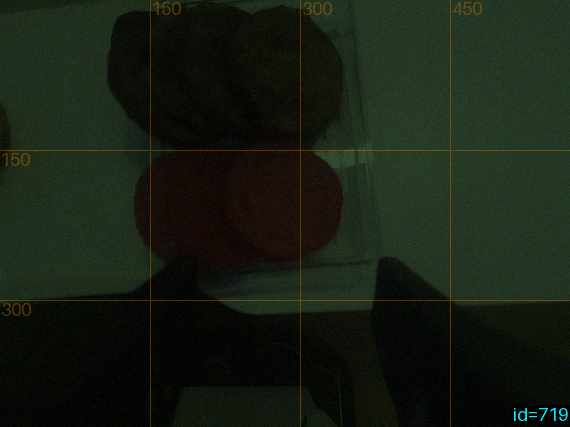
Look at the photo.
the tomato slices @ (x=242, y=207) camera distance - 27.3 centimeters
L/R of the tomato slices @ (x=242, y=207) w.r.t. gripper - Left
